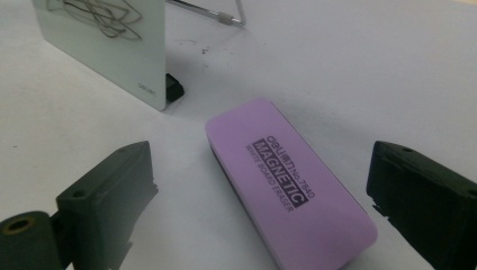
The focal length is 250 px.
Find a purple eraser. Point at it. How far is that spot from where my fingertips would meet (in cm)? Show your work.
Where the fingertips would meet: pixel (257, 149), depth: about 11.2 cm
Purple eraser: pixel (315, 226), depth: about 12.1 cm
Ahead = object depth - fingertip depth = 12.1 - 11.2 = 0.9 cm
Right of the fingertips: about 3.0 cm
Down from the fingertips: about 3.9 cm
Distance = sqrt(ahead^2 + right^2 + down^2) = sqrt(0.9^2 + 3.0^2 + 3.9^2) = 5.0 cm
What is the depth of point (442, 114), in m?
0.189
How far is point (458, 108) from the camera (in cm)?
19.1
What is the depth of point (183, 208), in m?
0.160
